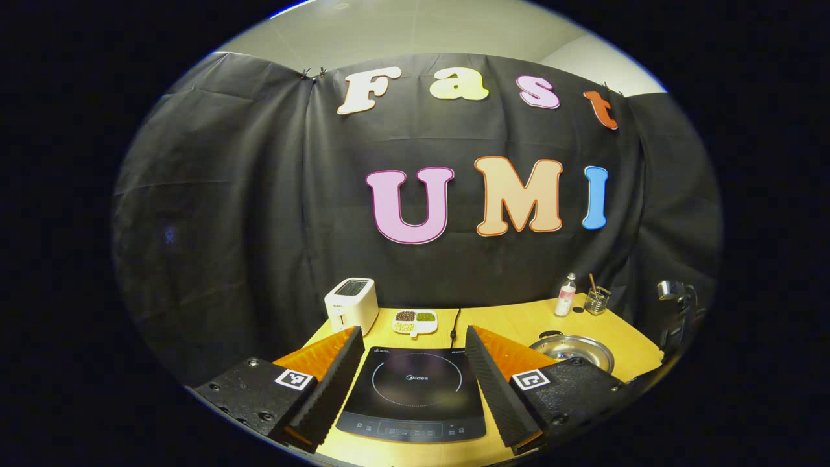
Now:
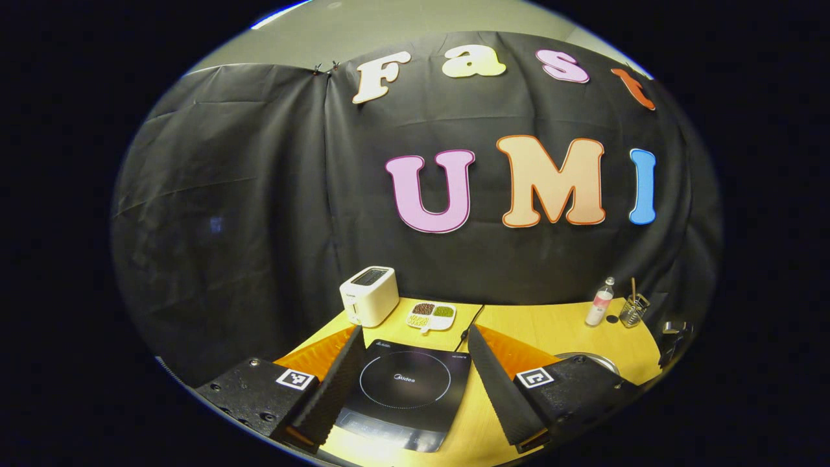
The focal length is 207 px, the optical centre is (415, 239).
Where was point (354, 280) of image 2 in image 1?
[337, 291]
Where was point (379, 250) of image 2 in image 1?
[355, 262]
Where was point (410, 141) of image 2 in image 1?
[393, 156]
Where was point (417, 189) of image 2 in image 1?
[398, 202]
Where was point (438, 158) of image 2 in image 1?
[420, 174]
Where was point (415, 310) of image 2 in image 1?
[398, 318]
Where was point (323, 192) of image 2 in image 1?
[298, 202]
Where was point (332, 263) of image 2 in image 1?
[306, 276]
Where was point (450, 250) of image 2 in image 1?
[426, 259]
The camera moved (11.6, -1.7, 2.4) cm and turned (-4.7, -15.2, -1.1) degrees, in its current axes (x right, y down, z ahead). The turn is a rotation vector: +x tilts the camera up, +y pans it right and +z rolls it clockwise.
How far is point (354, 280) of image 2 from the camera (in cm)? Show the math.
Same point in image 1: (337, 291)
Lens distortion: too large to triangulate
Depth ≈ 64.2 cm
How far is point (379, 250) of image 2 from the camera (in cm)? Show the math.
Same point in image 1: (355, 262)
Lens distortion: small
Without the rotation = (355, 262) rotated by (4.7, 15.2, 1.1) degrees = (411, 244)
Parallax in x = 411 − 379 = 32 px
Pixels from centre = 411 − 415 = -4 px
Depth = (focal length × move right − pixels from centre × move ahead) / parallax = (207 × 11.6 − (-4) × 2.4) / 32 = (2401.2 − (-9.6)) / 32 = 2410.8 / 32 = 75.3 cm
